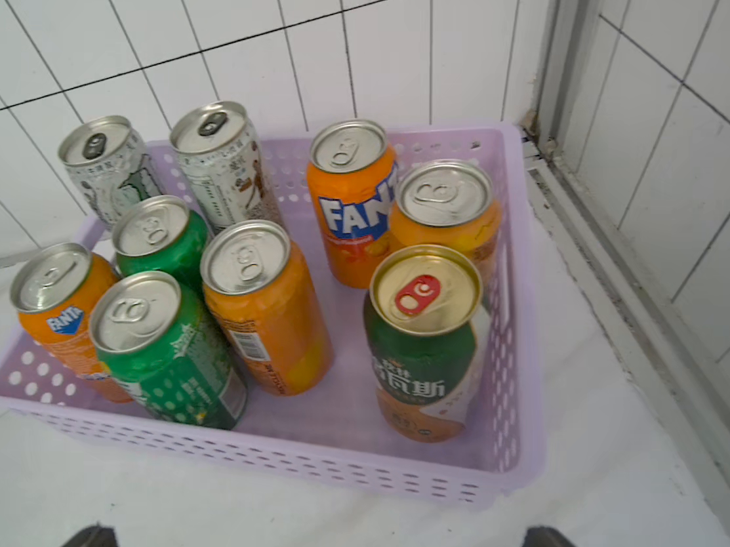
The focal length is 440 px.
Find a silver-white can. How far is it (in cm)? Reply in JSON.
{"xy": [106, 158], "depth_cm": 31.3}
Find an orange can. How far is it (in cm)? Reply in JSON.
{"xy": [62, 281], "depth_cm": 28.6}
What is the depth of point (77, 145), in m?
0.330
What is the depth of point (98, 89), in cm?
42.0
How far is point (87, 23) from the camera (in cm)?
38.1
